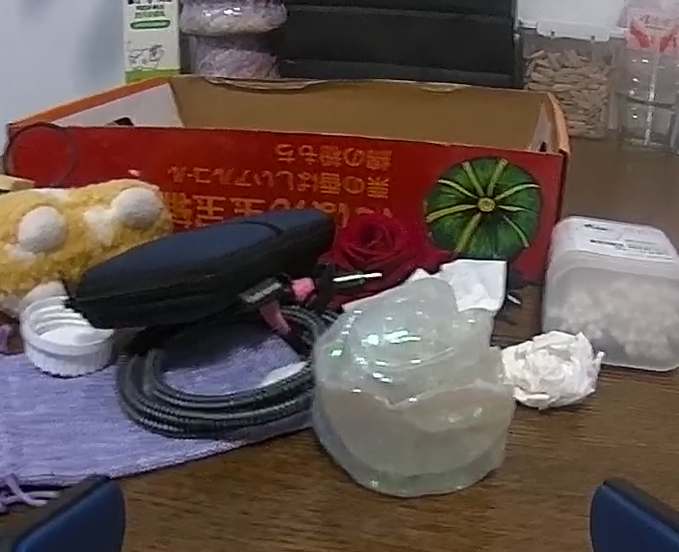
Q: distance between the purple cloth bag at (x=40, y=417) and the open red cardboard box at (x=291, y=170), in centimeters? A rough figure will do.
19cm.
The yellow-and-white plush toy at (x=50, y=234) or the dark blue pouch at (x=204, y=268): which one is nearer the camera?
The dark blue pouch.
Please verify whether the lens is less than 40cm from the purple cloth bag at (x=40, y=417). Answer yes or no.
Yes.
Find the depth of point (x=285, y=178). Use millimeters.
375mm.
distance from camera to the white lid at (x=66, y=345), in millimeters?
266mm.
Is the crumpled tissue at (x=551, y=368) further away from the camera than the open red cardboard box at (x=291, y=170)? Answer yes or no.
No.
